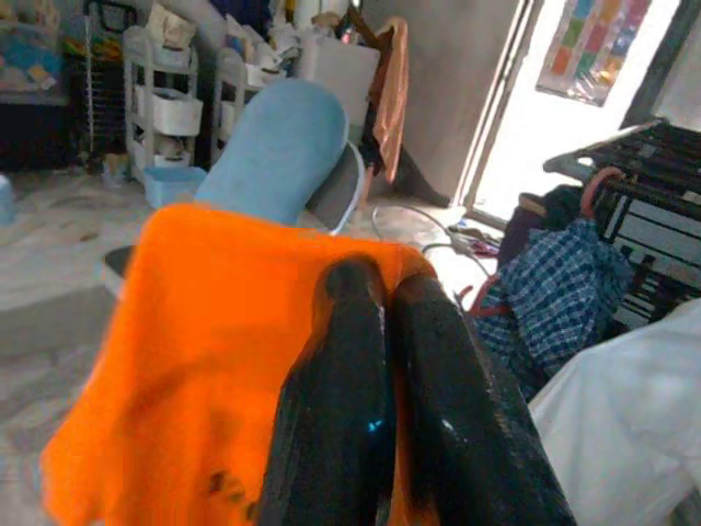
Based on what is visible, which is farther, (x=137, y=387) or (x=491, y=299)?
(x=491, y=299)

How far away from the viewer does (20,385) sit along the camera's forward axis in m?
1.044

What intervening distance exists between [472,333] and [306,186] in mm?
898

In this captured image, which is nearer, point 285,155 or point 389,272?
point 389,272

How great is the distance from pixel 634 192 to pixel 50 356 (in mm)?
1332

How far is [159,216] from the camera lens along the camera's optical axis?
4.68 inches

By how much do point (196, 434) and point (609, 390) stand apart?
581 mm

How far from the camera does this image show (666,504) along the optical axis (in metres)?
0.629

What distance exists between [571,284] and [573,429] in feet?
0.622

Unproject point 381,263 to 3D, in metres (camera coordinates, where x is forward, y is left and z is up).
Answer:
(0.094, -0.006, 0.000)

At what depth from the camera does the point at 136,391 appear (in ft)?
0.379

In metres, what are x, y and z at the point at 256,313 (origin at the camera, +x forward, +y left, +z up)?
(0.112, 0.025, -0.013)

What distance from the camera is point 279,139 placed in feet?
3.188

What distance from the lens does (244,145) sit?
1.010m

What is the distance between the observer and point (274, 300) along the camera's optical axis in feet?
0.359

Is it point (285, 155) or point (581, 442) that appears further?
point (285, 155)

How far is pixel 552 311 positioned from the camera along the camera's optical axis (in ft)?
1.973

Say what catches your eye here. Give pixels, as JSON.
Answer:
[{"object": "orange cloth", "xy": [209, 330]}]
